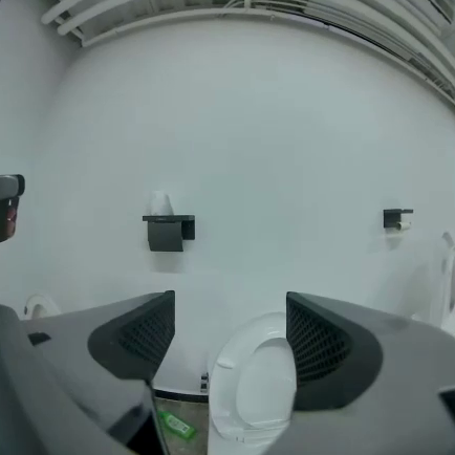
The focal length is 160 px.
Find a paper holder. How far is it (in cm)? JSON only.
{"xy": [168, 231], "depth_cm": 54.4}
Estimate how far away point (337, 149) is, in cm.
66.8
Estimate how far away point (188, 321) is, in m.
0.636
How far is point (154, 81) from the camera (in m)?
0.662
